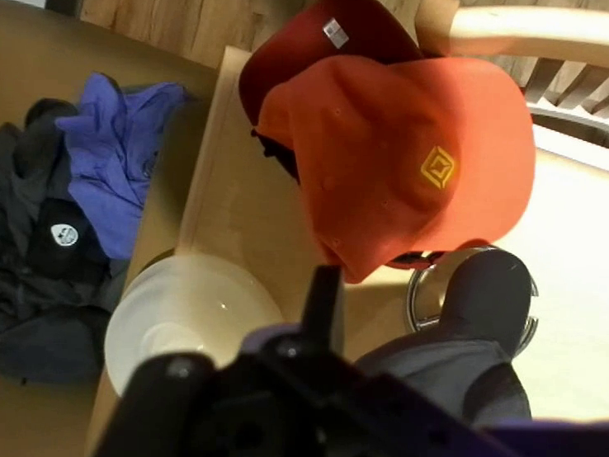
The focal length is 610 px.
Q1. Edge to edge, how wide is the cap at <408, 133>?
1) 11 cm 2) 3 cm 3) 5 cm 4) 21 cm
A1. 4)

